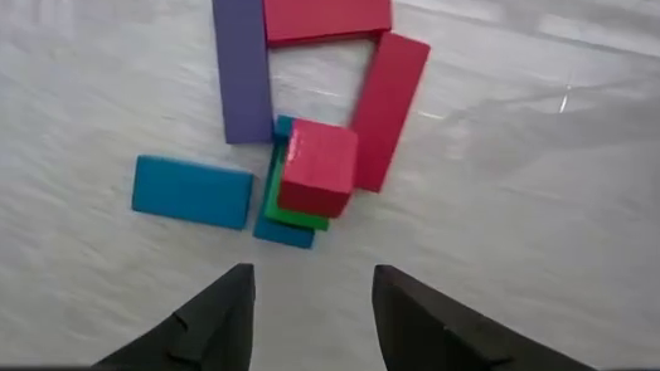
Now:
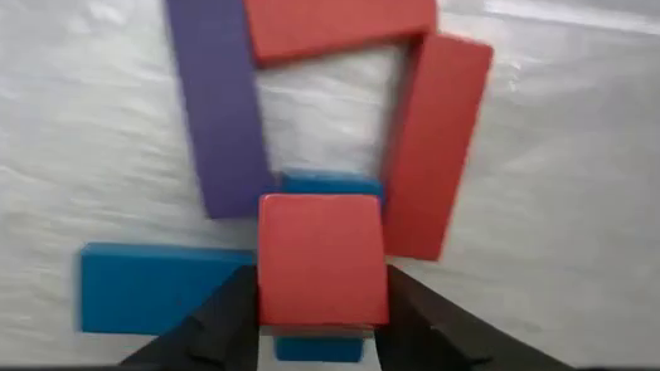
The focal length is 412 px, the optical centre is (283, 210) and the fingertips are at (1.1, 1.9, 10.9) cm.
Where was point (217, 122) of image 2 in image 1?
[239, 79]
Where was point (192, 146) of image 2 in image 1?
[220, 94]
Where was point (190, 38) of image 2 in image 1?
[227, 22]
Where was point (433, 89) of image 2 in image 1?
[384, 69]
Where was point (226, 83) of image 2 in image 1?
[247, 54]
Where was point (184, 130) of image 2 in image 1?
[217, 84]
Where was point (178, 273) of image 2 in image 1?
[201, 175]
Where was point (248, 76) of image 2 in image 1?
[264, 52]
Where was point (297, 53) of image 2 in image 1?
[298, 38]
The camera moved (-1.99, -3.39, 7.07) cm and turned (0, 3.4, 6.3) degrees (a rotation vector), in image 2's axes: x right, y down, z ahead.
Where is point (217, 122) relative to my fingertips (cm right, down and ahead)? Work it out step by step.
Same point in image 1: (239, 79)
Lens distortion: small
With the camera's turn undone = (239, 79) rotated by (0, -3.4, -6.3) degrees = (200, 85)
Parallax in y = 85 - 122 = -37 px
Pixels from centre = 85 - 210 = -125 px
Depth = (focal length * move down - pixels from centre * move ahead) / parallax = (412 * (-3.39) - (-125) * 7.07) / (-37) = (-1396.68 - (-883.75)) / (-37) = -512.93 / (-37) = 13.9 cm
Right of the camera = (x - centre x) * depth / focal length = (217 - 283) * 13.9 / 412 = -2.2 cm
Down from the camera = (y - centre y) * depth / focal length = (122 - 210) * 13.9 / 412 = -3.0 cm
Offset = (right, down, depth) - fingertips = (-2.2, -3.0, 13.9) - (1.1, 1.9, 10.9) = (-3.3, -4.9, 3.0) cm
Would closing now pinch that exact spot? no
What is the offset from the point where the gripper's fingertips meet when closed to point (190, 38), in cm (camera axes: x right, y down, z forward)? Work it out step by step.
Same point in image 1: (227, 22)
Lens distortion: small
With the camera's turn undone = (227, 22) rotated by (0, -3.4, -6.3) degrees = (181, 29)
Parallax in x = 181 - 190 = -9 px, too small to triangulate
Depth: about 12.7 cm
Right of the camera = (x - centre x) * depth / focal length = (190 - 283) * 12.7 / 412 = -2.9 cm
Down from the camera = (y - centre y) * depth / focal length = (38 - 210) * 12.7 / 412 = -5.3 cm
Offset = (right, down, depth) - fingertips = (-2.9, -5.3, 12.7) - (1.1, 1.9, 10.9) = (-4.0, -7.2, 1.8) cm
Would closing now pinch that exact spot? no
